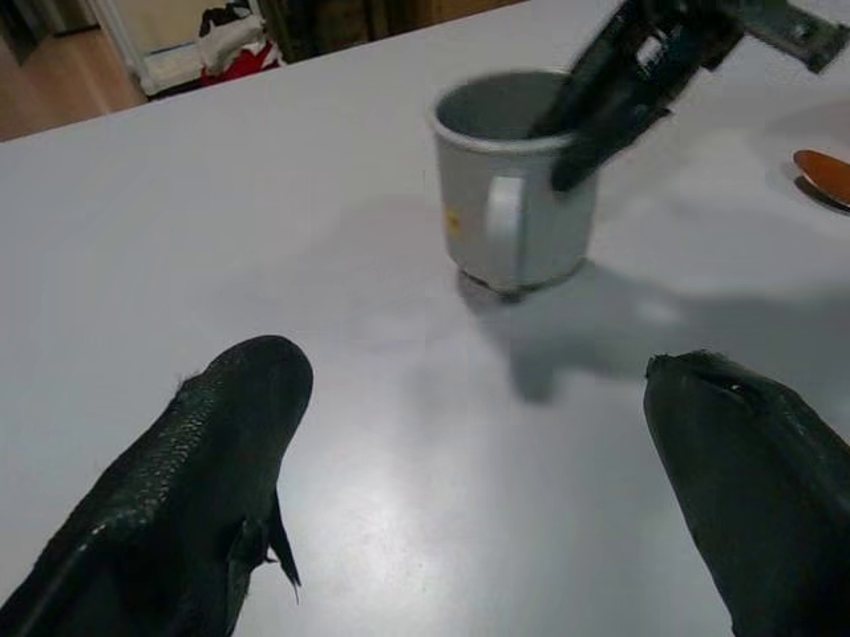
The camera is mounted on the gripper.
Query: How much does the handle seen at x=502, y=224 measure along its longest side? In mm, please.
Result: Approx. 56 millimetres
Query: Find the true width of the handle seen at x=502, y=224. In mm, please.
Result: Approx. 17 millimetres
Query: Checking: how far is the handle seen at x=502, y=224 from my camera right now? In mm, please.
Result: Approx. 240 millimetres
